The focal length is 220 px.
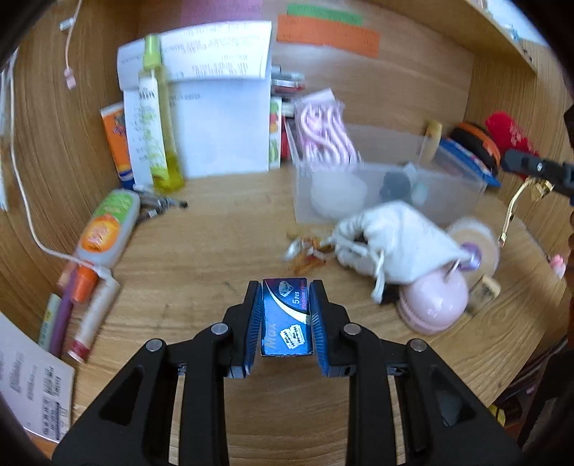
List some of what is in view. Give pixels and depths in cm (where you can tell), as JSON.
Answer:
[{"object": "clear plastic bin", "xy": [448, 186]}, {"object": "green-and-orange tube", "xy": [108, 229], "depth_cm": 17.0}, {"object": "cluttered wooden desk", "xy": [215, 222], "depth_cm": 22.8}, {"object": "small blue razor-blade box", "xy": [285, 317], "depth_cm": 10.9}, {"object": "white drawstring pouch", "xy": [398, 233], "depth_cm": 13.0}, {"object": "pink round case", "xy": [436, 305], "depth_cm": 12.0}]

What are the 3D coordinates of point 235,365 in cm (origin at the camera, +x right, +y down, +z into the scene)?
(-1.8, 4.6, 6.4)

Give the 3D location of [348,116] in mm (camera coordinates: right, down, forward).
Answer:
(127, -240, 402)

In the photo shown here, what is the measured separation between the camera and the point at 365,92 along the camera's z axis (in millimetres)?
370

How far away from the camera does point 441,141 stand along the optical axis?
0.41 meters

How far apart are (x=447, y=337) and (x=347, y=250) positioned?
11.9 cm

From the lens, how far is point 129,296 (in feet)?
0.49

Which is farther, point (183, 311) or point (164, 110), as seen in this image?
point (164, 110)

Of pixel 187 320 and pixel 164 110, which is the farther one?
pixel 164 110

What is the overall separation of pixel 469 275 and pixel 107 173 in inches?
17.63

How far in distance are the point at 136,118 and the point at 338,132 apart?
11.28 inches

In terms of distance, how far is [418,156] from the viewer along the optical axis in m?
0.33

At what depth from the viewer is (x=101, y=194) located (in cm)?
21.3

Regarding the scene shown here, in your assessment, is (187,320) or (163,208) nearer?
(187,320)

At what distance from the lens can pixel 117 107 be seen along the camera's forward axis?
0.651 ft

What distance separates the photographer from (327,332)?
78 mm

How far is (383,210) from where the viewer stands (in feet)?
0.46

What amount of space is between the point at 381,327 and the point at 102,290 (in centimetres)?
23.1
